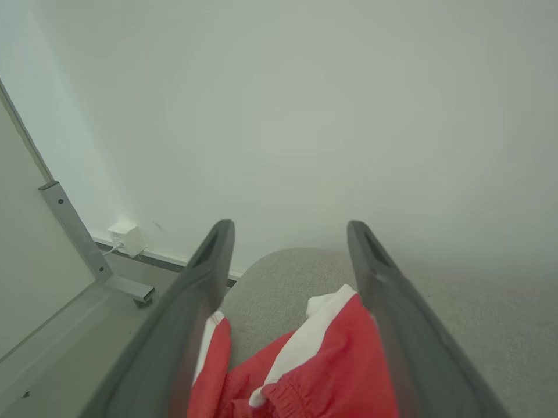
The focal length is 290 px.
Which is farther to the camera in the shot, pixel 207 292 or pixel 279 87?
pixel 279 87

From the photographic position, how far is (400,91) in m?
0.376

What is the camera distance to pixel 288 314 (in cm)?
30.4

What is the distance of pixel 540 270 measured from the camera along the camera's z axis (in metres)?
0.407

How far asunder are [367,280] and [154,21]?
58.9cm

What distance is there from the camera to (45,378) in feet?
2.108

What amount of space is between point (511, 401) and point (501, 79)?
334mm

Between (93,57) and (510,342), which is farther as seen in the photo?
(93,57)

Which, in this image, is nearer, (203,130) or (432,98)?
(432,98)

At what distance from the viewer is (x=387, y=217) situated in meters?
0.475

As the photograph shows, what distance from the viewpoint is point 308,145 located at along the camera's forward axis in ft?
1.551

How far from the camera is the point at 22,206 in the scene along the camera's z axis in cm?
60.2

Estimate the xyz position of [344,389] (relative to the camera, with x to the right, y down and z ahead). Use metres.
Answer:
(0.045, 0.126, 0.198)

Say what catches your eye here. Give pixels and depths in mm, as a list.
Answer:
- wall (315, 115): 444 mm
- floor (53, 360): 684 mm
- little white box (127, 236): 833 mm

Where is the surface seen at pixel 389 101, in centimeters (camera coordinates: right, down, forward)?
(15.3, -15.1, 38.8)

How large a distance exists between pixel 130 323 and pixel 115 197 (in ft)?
1.164

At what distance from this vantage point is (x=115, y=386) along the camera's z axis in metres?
0.053

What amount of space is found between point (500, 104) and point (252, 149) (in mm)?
375
